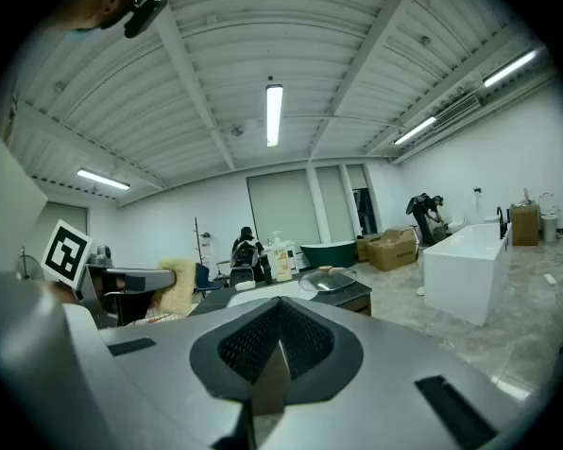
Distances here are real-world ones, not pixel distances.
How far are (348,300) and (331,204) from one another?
3496 millimetres

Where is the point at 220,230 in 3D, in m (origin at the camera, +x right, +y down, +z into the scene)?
(-1.452, 0.120, 3.257)

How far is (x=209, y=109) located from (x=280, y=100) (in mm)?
993

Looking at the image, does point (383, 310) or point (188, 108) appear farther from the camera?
point (188, 108)

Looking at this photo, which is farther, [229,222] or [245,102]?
[229,222]

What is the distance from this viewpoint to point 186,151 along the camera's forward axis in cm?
232.1

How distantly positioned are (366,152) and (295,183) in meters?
2.30

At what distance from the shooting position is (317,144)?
9.290 feet

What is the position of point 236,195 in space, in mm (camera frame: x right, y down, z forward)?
(-1100, -733, 3392)

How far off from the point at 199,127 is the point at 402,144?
5.11 metres

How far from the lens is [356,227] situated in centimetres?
359.3

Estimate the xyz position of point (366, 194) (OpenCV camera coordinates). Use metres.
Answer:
(2.578, -0.937, 3.903)

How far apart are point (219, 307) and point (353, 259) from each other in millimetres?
2989

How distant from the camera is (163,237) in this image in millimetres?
3046

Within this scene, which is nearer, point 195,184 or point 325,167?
point 195,184

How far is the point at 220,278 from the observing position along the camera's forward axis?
2.47 m

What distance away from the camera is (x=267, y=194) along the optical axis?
3.56 m

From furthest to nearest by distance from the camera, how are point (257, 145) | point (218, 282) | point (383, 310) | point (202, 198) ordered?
point (202, 198) > point (257, 145) > point (218, 282) > point (383, 310)

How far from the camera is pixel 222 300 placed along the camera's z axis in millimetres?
701

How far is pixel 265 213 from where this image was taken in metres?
3.51

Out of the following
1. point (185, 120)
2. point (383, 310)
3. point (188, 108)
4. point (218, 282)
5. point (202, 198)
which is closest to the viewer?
point (383, 310)

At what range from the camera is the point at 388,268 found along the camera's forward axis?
211.7cm

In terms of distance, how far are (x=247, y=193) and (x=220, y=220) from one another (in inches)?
37.03
